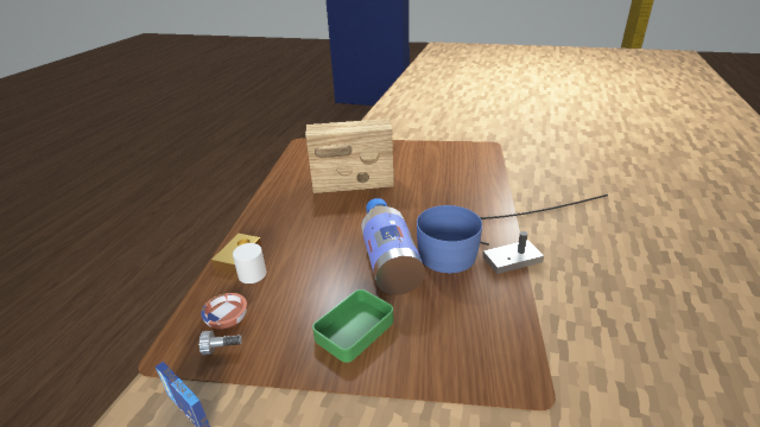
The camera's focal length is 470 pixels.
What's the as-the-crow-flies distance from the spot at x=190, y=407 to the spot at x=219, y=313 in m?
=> 0.149 m.
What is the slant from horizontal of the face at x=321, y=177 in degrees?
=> 90°.
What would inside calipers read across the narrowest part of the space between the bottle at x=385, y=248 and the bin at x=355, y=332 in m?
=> 0.013 m.
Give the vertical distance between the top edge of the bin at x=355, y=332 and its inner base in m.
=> 0.017 m.
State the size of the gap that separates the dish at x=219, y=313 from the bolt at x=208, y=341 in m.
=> 0.015 m.
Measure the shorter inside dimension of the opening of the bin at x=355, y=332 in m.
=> 0.051 m.
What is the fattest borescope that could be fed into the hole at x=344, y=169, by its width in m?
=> 0.026 m.
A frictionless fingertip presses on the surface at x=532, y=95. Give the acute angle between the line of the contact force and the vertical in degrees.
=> 0°.
